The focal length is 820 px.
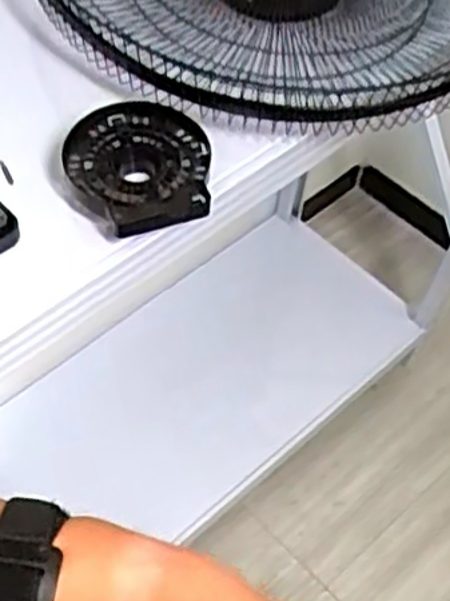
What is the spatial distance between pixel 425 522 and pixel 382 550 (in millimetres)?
108

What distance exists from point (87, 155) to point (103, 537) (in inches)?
16.34

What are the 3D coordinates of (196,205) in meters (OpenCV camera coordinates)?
(-0.023, -0.073, 0.662)

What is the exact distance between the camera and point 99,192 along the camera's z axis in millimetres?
655

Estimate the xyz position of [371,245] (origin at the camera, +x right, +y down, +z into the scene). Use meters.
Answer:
(0.353, -0.125, 2.034)

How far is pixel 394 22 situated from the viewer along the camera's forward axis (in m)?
0.871

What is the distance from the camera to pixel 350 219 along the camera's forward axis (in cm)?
209.6

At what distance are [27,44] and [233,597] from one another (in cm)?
74.3

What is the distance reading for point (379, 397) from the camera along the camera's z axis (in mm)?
1701

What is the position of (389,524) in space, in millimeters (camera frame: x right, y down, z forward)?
(313, 429, 1535)

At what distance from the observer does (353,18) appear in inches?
33.94

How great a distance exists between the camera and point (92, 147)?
0.697 m

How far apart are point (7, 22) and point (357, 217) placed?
1314 mm

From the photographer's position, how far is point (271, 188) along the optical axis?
0.783 m

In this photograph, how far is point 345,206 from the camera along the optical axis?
212.1cm

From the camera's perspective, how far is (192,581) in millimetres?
333
